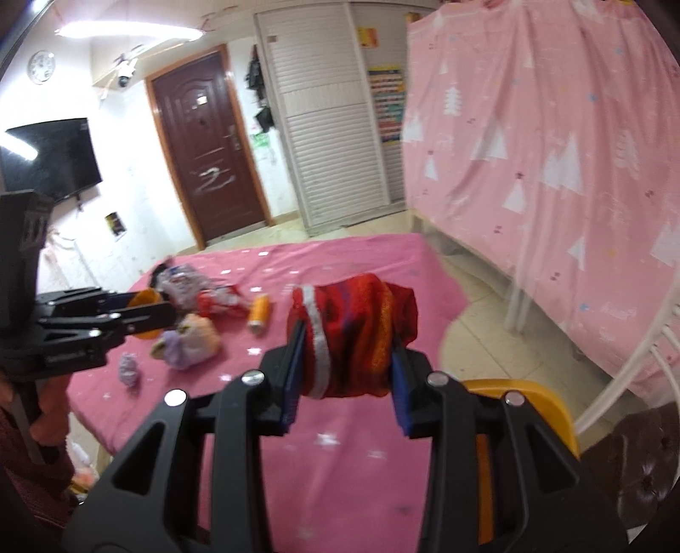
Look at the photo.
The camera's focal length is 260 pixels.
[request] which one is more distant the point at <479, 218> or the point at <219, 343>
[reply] The point at <479, 218>
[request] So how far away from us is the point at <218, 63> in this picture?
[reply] 1.731 m
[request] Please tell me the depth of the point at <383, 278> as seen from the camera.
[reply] 0.299 m
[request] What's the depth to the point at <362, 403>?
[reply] 0.176 m
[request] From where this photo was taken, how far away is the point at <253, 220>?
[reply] 2.666 m
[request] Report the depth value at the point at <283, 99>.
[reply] 1.628 m
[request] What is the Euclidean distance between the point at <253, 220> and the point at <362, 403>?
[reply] 2.749 m
